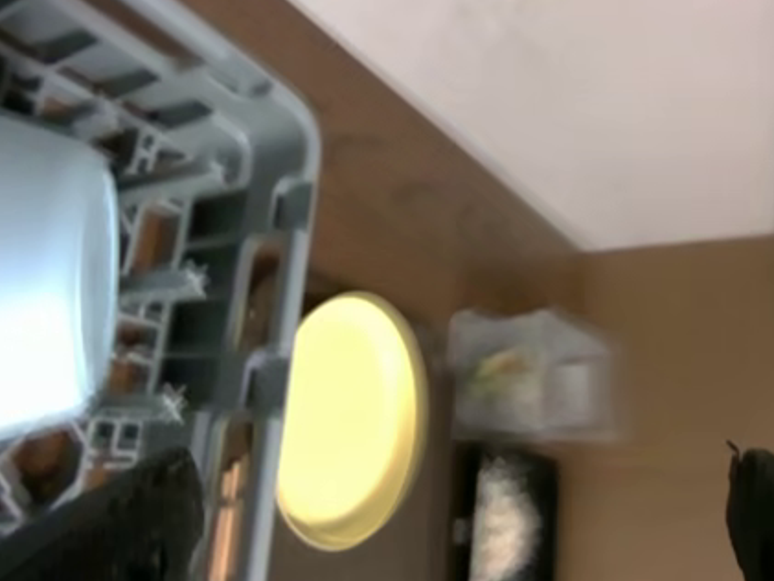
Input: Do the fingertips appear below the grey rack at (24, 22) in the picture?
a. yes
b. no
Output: a
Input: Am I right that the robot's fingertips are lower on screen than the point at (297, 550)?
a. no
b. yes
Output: a
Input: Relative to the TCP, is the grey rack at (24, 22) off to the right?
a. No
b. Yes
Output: a
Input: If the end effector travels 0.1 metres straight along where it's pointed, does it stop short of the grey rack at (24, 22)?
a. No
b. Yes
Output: b
